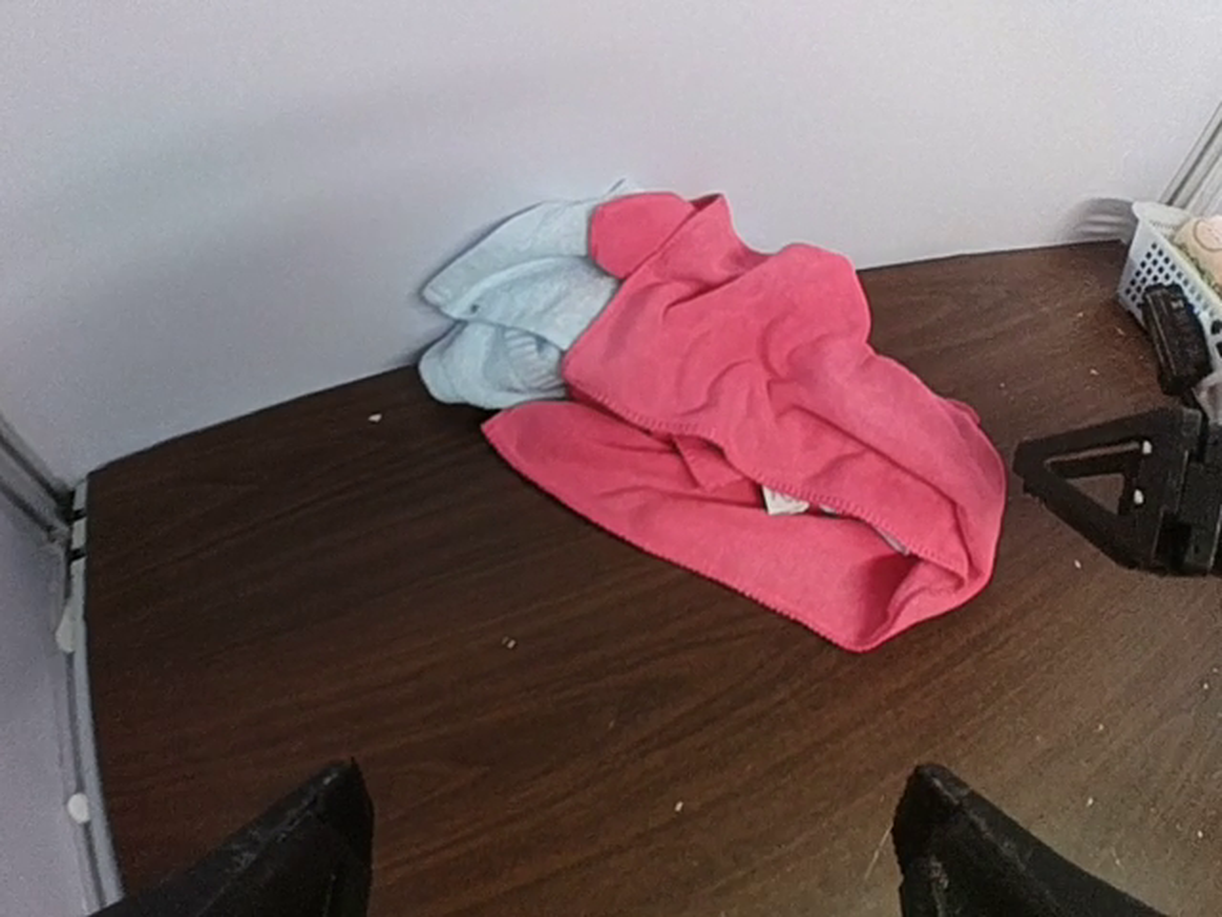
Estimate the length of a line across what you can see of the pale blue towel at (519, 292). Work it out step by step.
Real size ≈ 11.0 cm
Edge pixels: (501, 407), (533, 209)
Apparent size = √((533 - 501)² + (407 - 209)²) = 201 px
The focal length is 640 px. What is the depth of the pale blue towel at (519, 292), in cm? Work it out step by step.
Distance from the camera = focal length · real size / apparent size = 640 · 11.0 / 201 = 35.0 cm
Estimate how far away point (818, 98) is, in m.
0.332
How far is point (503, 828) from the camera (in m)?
0.250
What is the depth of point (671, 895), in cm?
24.1
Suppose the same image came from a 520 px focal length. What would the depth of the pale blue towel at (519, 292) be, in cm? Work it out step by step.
Distance from the camera = focal length · real size / apparent size = 520 · 11.0 / 201 = 28.5 cm
